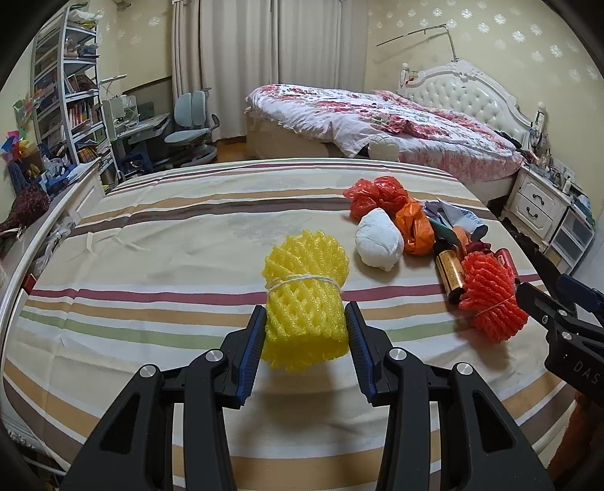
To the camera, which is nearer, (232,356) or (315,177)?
(232,356)

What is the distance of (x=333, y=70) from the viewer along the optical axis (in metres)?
2.29

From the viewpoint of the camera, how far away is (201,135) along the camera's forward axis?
5.943 feet

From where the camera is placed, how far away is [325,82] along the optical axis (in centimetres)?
237.1

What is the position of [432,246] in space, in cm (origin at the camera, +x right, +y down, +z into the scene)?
(12.7, -0.8, 20.6)

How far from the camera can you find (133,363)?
0.13 m

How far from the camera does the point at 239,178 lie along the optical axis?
0.35 m

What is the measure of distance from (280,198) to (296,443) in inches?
10.70

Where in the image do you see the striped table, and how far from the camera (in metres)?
(151, 246), 0.224 metres

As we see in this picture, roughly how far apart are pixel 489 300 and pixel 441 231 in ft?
0.31

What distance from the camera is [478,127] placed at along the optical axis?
1246 mm

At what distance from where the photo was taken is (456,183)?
0.38 m

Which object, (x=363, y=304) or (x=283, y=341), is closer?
(x=283, y=341)

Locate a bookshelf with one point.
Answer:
(72, 98)

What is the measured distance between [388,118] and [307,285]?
803mm

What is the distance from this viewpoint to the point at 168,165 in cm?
194.8

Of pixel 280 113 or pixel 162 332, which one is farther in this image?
pixel 280 113

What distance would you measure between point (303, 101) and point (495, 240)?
1.19 m

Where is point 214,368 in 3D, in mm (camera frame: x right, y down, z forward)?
(-31, 39, 68)
